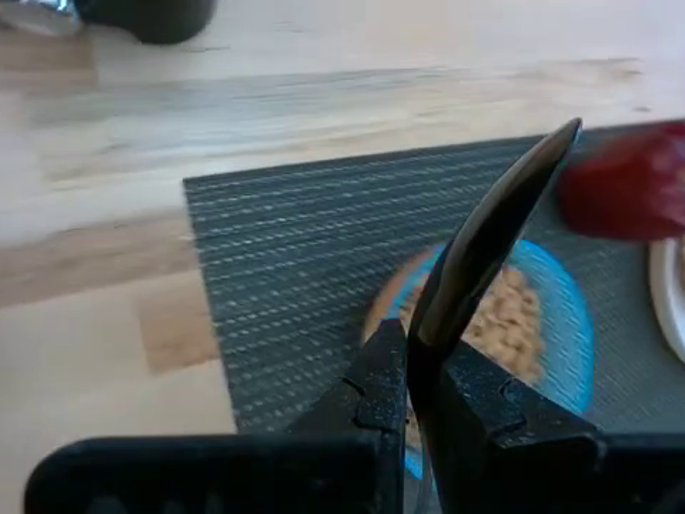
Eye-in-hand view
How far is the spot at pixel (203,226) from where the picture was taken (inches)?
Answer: 9.0 inches, roughly.
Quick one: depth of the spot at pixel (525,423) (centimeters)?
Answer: 5.9 centimeters.
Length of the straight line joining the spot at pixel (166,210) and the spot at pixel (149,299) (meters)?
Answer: They're about 0.042 meters apart.
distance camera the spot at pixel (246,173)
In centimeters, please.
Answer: That's 23.4 centimeters.
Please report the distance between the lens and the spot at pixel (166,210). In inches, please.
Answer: Roughly 8.8 inches.
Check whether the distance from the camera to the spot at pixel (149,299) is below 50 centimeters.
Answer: Yes.
